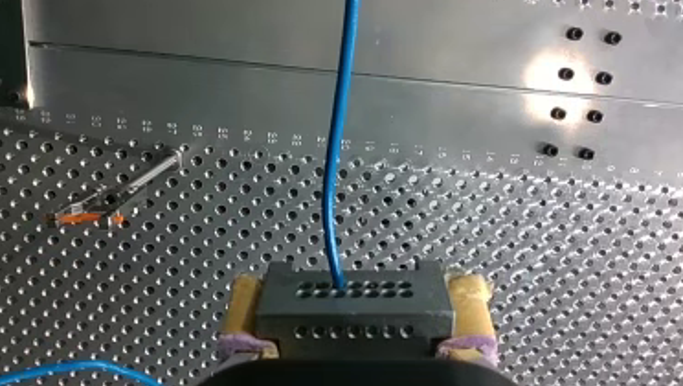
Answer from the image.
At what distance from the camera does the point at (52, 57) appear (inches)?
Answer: 17.2
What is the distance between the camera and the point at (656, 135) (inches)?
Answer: 17.6
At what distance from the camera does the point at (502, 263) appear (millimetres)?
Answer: 479
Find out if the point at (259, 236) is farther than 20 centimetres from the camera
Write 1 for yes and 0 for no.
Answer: 1
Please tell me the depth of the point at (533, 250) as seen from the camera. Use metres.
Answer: 0.476
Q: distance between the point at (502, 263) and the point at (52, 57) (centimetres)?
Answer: 40.1
